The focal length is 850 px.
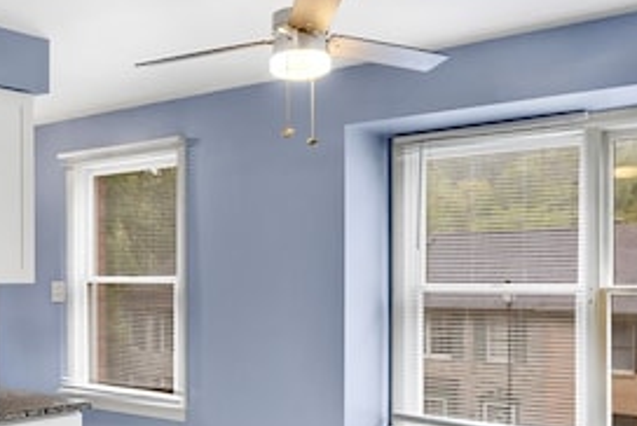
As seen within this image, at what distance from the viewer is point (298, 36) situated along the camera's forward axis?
2.75m

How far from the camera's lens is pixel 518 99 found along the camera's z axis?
3583mm

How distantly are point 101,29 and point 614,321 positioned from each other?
2.43m

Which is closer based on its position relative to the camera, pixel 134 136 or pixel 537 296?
pixel 537 296

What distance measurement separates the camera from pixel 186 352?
14.6 feet

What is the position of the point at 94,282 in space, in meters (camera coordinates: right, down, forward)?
(-1.34, 0.41, 4.94)

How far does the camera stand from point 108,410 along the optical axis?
187 inches

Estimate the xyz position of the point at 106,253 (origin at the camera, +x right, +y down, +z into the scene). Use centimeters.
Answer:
(-126, 24, 493)

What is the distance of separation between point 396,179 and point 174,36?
137cm

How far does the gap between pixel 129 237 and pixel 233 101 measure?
3.46 ft

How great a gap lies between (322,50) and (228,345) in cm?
203

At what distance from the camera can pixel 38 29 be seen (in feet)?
10.8

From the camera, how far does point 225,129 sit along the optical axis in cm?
439

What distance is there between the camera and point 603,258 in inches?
149

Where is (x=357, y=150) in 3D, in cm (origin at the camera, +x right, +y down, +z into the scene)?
(16, -28, 408)

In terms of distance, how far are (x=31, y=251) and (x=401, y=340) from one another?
184cm

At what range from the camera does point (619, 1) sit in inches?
127

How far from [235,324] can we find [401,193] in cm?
105

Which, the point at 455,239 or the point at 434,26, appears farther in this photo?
the point at 455,239

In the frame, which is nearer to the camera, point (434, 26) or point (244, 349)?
point (434, 26)

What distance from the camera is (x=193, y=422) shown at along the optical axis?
14.5 ft
